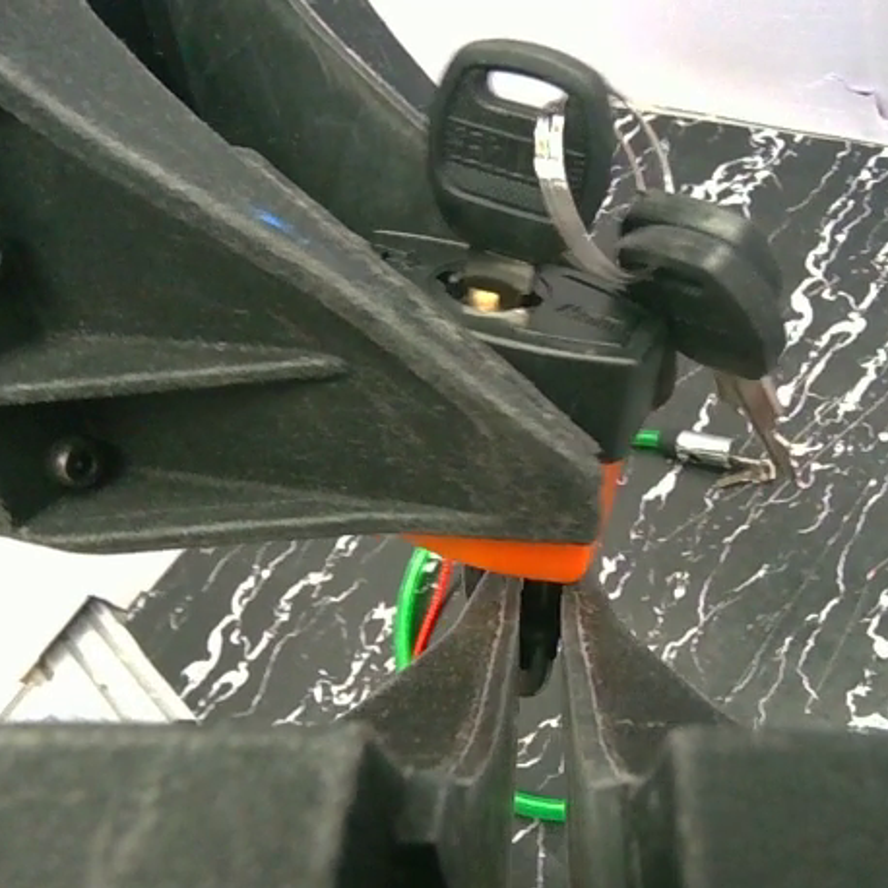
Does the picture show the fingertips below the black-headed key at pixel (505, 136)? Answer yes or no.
yes
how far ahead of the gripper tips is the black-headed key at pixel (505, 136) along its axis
0.8 cm
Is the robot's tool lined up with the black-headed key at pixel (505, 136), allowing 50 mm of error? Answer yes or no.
no
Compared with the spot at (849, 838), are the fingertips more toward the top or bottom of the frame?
top
